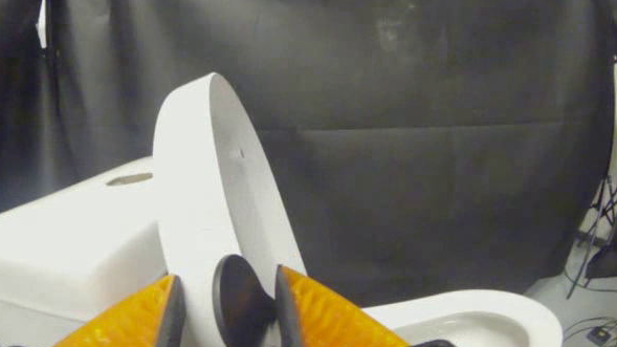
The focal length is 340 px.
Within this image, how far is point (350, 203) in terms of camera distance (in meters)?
0.706

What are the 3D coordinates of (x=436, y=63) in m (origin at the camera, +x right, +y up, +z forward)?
(0.273, 0.245, 0.639)

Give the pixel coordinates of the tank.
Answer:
(53, 248)

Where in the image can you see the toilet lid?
(216, 197)

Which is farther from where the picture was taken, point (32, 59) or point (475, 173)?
point (475, 173)

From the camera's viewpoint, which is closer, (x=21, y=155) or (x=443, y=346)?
(x=443, y=346)

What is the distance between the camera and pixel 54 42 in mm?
490

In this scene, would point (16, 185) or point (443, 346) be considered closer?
point (443, 346)

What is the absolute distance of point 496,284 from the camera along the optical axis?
801 millimetres

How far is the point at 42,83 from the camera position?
1.588 feet

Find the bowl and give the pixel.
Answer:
(472,332)

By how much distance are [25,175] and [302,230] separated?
0.571m

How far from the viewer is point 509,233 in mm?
749

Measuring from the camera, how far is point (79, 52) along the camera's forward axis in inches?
20.06

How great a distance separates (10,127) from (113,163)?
0.722ft

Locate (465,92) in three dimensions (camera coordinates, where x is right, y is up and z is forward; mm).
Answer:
(341, 182, 656)

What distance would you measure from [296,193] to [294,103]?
0.206 meters

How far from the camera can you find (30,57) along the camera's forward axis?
44.6 centimetres

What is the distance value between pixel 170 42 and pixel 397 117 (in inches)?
19.20

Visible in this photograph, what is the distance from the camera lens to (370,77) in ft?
2.104
